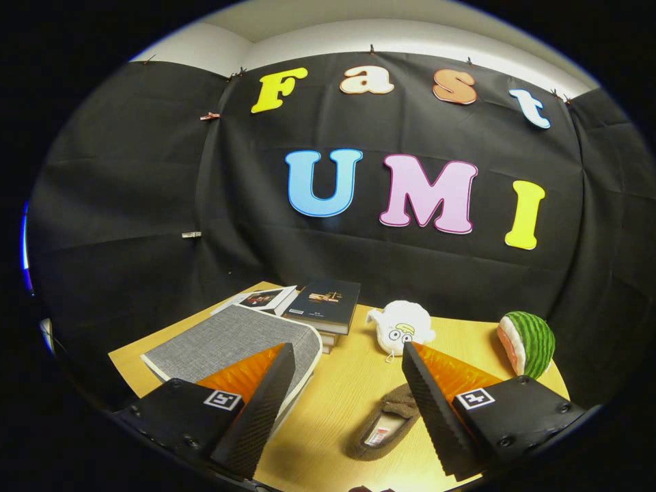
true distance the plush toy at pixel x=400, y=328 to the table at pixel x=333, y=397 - 0.258 meters.
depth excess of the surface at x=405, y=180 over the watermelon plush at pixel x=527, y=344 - 0.446 meters.
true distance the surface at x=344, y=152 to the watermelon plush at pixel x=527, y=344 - 0.941 meters.
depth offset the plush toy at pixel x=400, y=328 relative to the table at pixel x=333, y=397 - 0.137 meters.
